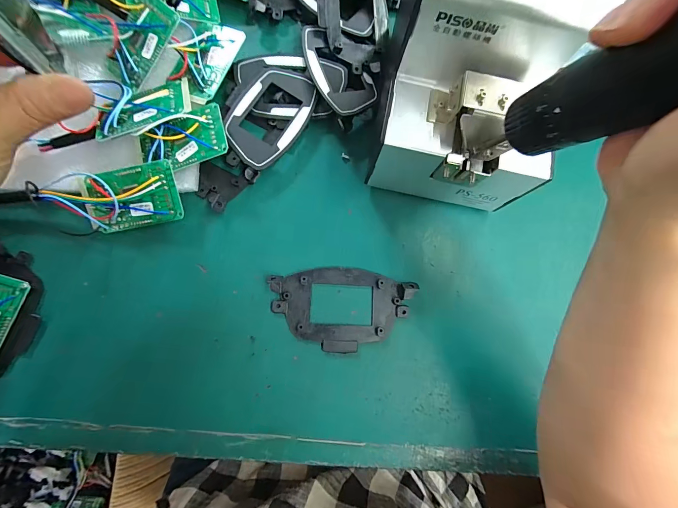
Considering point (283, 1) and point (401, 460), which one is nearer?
point (401, 460)

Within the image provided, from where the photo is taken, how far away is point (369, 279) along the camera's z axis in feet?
0.907

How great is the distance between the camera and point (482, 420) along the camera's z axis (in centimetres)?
26.5

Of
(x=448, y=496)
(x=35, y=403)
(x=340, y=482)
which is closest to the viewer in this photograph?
(x=35, y=403)

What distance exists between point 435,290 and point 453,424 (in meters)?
0.113

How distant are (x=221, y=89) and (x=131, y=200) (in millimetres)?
127

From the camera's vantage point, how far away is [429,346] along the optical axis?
27.1 cm

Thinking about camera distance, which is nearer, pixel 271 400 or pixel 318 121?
pixel 271 400

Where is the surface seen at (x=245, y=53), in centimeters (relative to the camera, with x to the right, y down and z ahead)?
(-9.1, -19.5, 30.2)

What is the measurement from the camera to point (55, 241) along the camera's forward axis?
0.258 m

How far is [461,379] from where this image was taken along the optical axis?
271 millimetres

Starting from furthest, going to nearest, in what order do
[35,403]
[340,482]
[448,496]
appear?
[448,496]
[340,482]
[35,403]

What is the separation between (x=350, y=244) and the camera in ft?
0.931

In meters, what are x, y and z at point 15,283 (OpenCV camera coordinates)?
(-0.259, 0.024, 0.249)

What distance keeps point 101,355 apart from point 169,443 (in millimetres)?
89

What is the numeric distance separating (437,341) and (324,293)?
0.108m

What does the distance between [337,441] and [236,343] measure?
0.115m

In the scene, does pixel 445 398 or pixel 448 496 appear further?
pixel 448 496

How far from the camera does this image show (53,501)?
543 millimetres

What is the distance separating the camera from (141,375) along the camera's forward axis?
0.252 metres

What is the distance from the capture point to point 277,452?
24.6cm

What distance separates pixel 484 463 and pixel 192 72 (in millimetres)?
421

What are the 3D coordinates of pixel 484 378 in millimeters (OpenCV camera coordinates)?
(128, 109, 274)
